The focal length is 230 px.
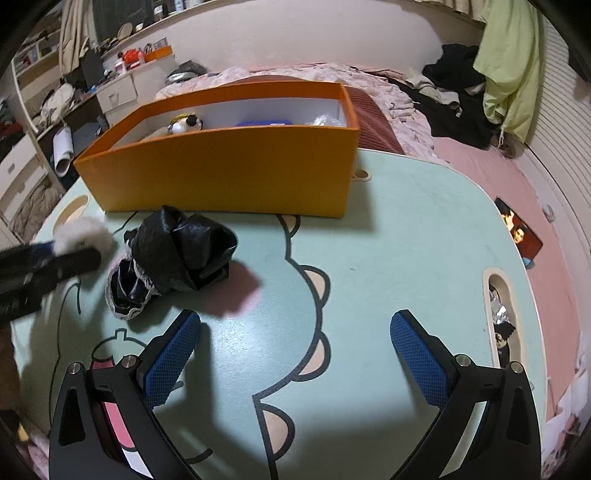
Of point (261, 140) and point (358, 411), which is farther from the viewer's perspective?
point (261, 140)

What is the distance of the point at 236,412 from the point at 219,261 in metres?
0.074

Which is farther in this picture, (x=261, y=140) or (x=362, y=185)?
(x=362, y=185)

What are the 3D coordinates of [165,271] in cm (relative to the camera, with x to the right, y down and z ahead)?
(-6.4, 1.2, 9.8)

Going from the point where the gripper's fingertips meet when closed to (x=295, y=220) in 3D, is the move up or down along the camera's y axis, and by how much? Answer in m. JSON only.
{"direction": "up", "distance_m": 0.054}

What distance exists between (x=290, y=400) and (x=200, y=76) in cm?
149.3

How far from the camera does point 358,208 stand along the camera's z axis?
157mm

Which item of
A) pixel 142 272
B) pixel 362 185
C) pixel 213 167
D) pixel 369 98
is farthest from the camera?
pixel 369 98

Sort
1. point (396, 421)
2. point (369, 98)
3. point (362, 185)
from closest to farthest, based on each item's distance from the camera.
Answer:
point (396, 421), point (362, 185), point (369, 98)

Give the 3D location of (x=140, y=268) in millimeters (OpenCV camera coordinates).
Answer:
(-84, 11, 101)

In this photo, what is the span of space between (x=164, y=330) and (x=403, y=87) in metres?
1.158

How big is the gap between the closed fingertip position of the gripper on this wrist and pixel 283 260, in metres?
0.030

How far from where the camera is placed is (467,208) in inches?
6.16

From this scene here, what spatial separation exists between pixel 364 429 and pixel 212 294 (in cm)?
10.6

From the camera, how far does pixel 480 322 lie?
0.322ft

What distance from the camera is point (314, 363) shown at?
96 millimetres

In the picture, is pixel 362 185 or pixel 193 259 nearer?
pixel 193 259

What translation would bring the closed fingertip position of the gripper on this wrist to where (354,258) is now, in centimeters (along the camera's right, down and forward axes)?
(3.4, -3.0, 0.3)

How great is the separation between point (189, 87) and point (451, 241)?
1.125 m

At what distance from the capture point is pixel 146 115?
19.5 cm

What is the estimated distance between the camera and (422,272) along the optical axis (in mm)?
123

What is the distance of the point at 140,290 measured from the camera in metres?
0.103

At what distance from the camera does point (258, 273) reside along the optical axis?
0.418 ft

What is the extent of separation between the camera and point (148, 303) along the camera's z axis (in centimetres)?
11.5

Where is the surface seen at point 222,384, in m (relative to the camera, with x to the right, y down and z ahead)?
(-0.035, 0.066, 0.090)

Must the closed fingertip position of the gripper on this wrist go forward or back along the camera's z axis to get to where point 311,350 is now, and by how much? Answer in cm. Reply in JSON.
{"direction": "back", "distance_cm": 2.9}

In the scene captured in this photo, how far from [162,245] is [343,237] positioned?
104mm
